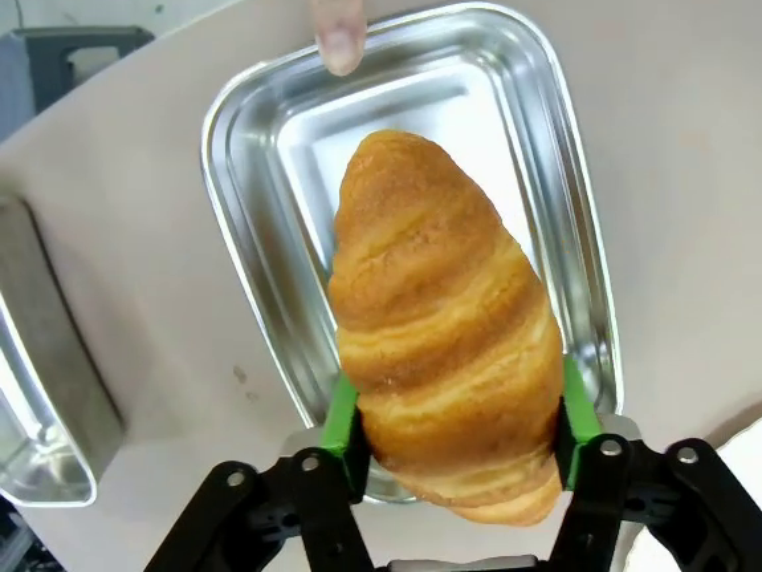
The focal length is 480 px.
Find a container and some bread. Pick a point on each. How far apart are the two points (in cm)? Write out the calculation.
Container: at (464, 74), depth ≈ 19.4 cm
Bread: at (448, 333), depth ≈ 10.9 cm
Offset in the image plane ≈ 9.6 cm
Depth offset = 19.4 - 10.9 = 8.5 cm
Total distance = √(offset in the image plane² + depth offset²) = √(9.6² + 8.5²) = 12.8 cm
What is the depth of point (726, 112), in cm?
20.3
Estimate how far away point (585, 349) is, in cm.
21.9
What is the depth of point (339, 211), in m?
0.116
